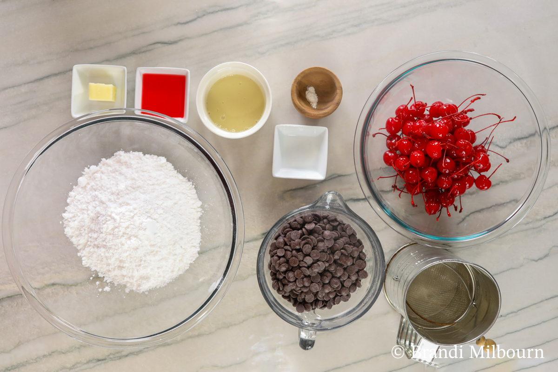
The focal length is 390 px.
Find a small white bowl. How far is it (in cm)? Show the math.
Pixel: (226, 72)
Edges: (206, 126), (254, 67)
Size in pixels = √((254 - 206)² + (126 - 67)²) = 76 px
Physical size ≈ 9.8 cm
Distance from the camera = focal length · physical size / size in pixels = 390 · 9.8 / 76 = 50.3 cm
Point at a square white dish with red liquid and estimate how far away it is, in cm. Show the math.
Pixel: (163, 91)
Edges: (136, 75), (188, 105)
Size in pixels = √((188 - 136)² + (105 - 75)²) = 60 px
Physical size ≈ 8.0 cm
Distance from the camera = focal length · physical size / size in pixels = 390 · 8.0 / 60 = 52.0 cm
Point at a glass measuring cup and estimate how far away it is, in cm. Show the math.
Pixel: (342, 308)
Edges: (300, 346), (349, 208)
Size in pixels = √((349 - 300)² + (346 - 208)²) = 146 px
Physical size ≈ 17.8 cm
Distance from the camera = focal length · physical size / size in pixels = 390 · 17.8 / 146 = 47.5 cm
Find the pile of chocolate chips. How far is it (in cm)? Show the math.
Pixel: (316, 262)
Edges: (277, 292), (354, 231)
Size in pixels = √((354 - 277)² + (292 - 231)²) = 98 px
Physical size ≈ 11.3 cm
Distance from the camera = focal length · physical size / size in pixels = 390 · 11.3 / 98 = 45.0 cm
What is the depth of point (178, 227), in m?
0.479
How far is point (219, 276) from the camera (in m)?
0.511
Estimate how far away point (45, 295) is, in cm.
50.8
